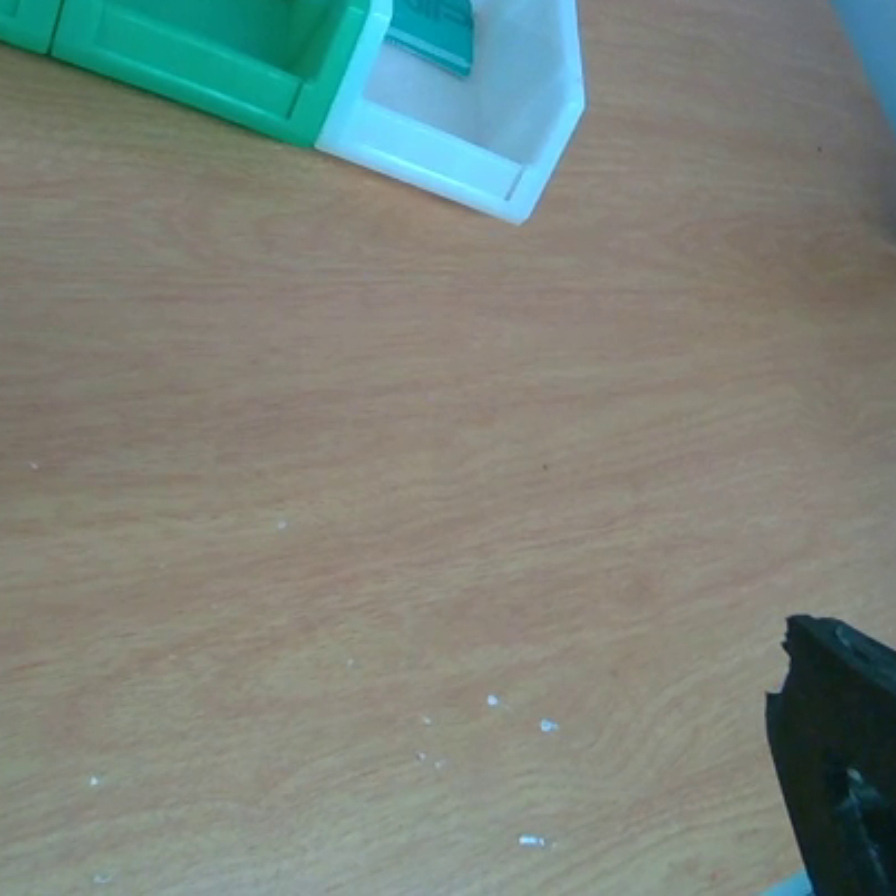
what in-plane offset gets the end effector aligned with the bins at [206, 50] in the wrist cam view
[meters] Answer in JSON. Use signs: + is right and up.
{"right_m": -0.072, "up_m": 0.025}
How far past the fingertips, in the pointing direction, is the bins at [206, 50] (meters)? Answer in JSON.
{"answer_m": 0.333}
